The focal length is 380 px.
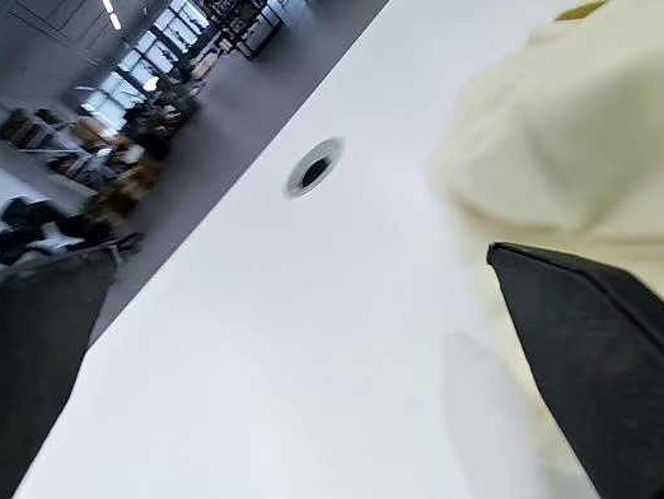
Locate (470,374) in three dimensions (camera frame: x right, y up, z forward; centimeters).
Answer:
(5.9, -5.4, 16.5)

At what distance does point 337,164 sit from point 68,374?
32.4 centimetres

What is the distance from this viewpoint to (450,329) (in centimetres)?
18.5

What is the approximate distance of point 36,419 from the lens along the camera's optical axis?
0.230 feet

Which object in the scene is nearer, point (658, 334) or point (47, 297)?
point (658, 334)

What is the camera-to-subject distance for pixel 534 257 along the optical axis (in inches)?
3.20

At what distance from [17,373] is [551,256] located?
0.101m

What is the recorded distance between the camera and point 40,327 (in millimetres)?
72

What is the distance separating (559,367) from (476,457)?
91 mm

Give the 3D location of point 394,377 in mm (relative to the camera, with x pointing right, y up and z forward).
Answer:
(31, -64, 192)

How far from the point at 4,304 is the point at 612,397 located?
99 millimetres

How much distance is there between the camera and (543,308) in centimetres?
7.8

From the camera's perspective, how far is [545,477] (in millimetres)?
128

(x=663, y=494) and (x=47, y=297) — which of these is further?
(x=47, y=297)

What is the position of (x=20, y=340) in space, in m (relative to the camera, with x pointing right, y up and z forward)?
(-0.054, -0.016, 0.067)

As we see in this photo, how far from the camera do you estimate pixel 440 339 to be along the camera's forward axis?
18.6 centimetres

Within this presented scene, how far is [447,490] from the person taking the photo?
0.145 metres

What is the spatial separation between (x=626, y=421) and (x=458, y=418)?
110 millimetres

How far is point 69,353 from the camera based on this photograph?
3.15 inches

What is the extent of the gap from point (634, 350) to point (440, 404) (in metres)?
0.122
